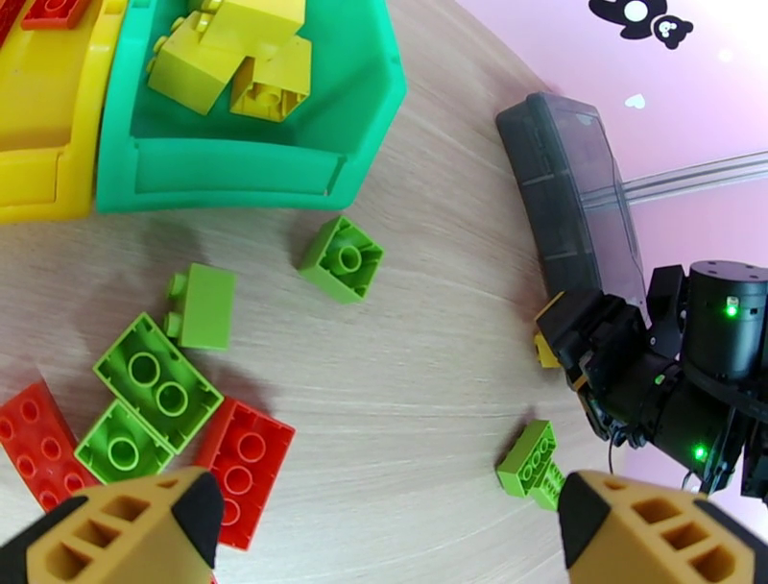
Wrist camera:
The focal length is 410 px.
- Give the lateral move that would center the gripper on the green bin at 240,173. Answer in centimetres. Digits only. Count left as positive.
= 6.0
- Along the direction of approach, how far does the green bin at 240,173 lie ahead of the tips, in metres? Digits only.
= 0.095
